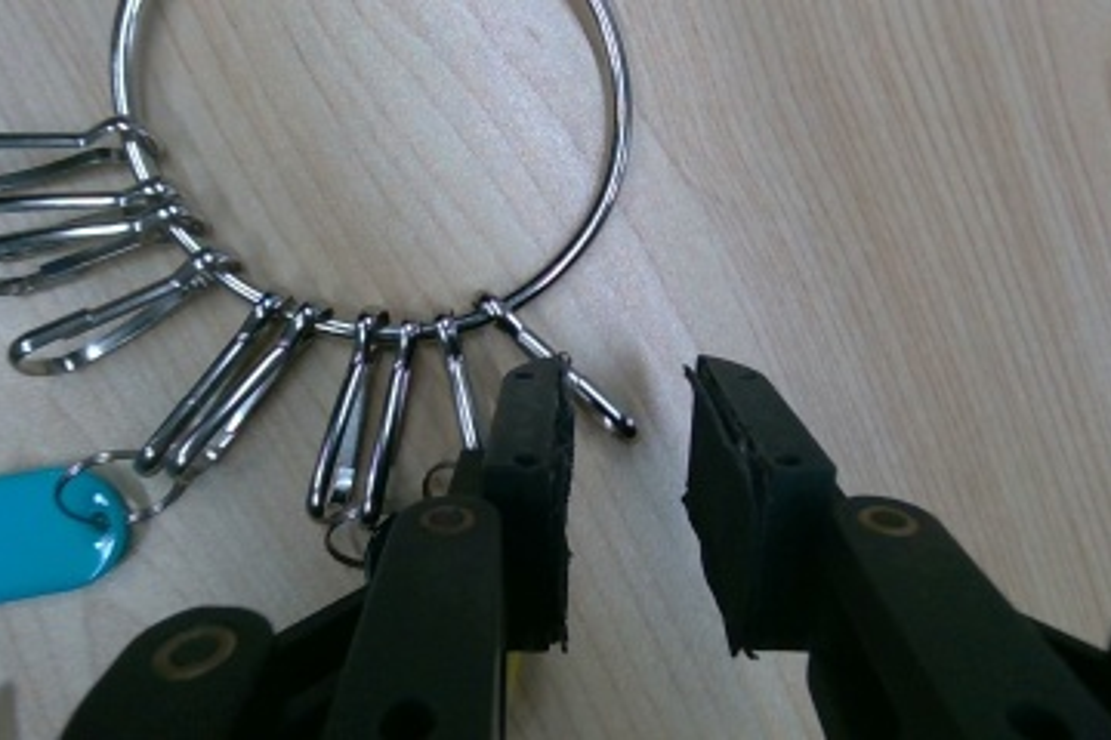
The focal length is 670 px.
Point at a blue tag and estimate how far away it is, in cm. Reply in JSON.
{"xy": [4, 541], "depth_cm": 11.3}
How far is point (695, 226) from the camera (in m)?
0.130
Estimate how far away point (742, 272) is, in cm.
13.1
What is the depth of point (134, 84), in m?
0.116
